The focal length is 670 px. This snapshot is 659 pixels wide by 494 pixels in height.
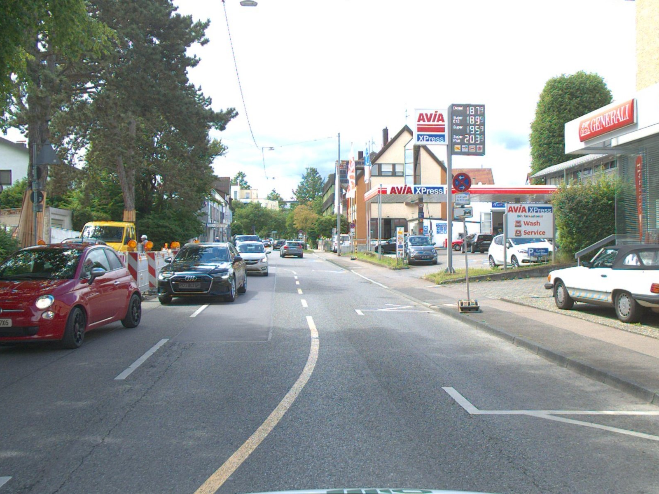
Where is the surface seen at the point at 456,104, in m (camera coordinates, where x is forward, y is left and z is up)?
(25.55, -4.92, 5.25)

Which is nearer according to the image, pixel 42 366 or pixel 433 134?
pixel 42 366

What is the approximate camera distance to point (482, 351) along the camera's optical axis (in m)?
9.59

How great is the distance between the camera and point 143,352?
9000mm

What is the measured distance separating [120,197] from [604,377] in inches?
1855

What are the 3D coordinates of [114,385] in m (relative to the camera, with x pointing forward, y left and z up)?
(6.99, 2.24, -1.38)

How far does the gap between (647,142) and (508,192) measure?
103ft

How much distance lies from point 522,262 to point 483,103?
6.08 meters

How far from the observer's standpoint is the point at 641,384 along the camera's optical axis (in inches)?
273

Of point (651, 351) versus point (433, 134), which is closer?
point (651, 351)

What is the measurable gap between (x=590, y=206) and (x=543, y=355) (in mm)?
16535

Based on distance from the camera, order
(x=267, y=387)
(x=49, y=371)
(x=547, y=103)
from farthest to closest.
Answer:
1. (x=547, y=103)
2. (x=49, y=371)
3. (x=267, y=387)

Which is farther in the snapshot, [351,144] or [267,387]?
[351,144]

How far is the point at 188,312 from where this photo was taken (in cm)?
1420

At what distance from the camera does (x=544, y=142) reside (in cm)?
7178

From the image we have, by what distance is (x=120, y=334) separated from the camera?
10991mm

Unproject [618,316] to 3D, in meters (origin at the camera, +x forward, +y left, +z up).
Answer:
(12.53, -5.49, -1.26)

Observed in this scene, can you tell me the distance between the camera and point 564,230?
24918 millimetres

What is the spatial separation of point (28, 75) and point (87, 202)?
26.0m

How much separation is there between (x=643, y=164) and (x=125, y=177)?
1380 inches

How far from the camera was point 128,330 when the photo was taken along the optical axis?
1145cm

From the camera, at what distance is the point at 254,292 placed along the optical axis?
1955cm

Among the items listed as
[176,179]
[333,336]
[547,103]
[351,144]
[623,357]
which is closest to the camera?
[623,357]
